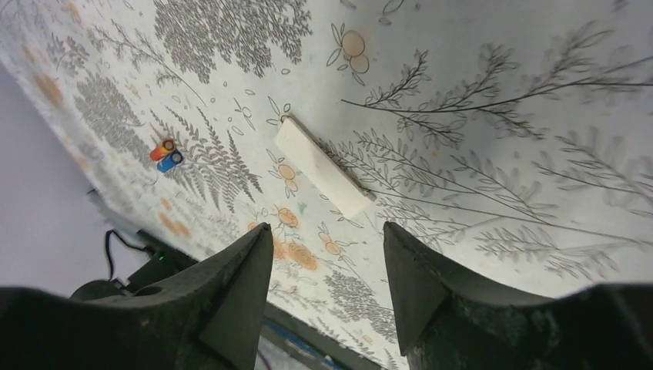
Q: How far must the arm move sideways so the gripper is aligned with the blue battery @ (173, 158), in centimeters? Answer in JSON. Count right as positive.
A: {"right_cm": -12.9}
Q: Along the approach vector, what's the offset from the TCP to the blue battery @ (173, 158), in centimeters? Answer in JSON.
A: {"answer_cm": 11.4}
